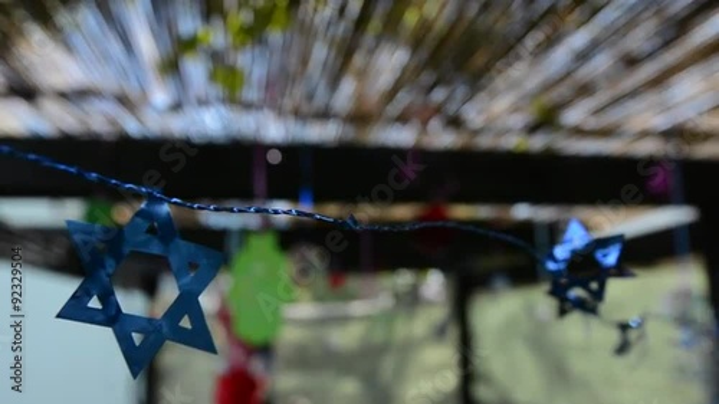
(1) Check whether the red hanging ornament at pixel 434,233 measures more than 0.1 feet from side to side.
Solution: yes
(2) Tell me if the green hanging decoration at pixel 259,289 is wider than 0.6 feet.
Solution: no
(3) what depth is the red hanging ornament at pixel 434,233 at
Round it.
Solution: The distance from the camera to the red hanging ornament at pixel 434,233 is 9 feet.
